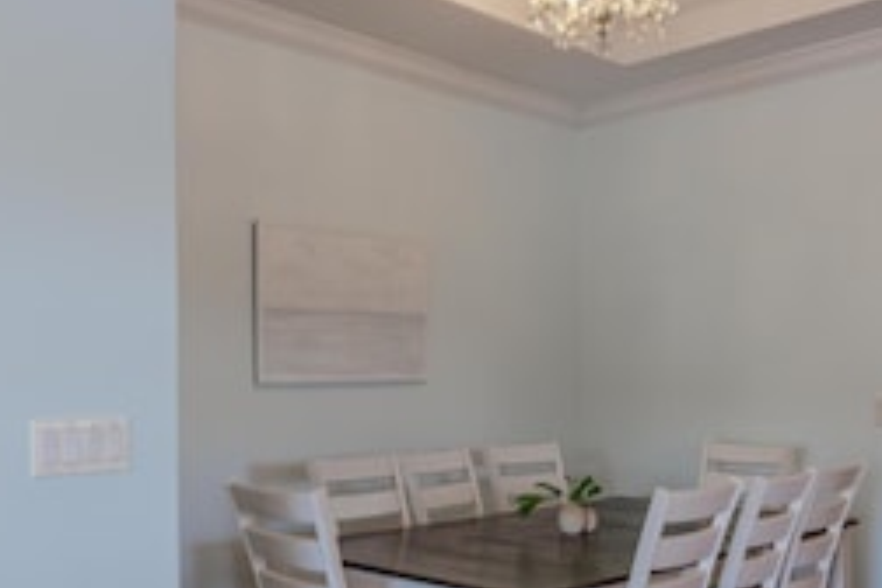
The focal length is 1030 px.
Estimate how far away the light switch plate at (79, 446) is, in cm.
193.9
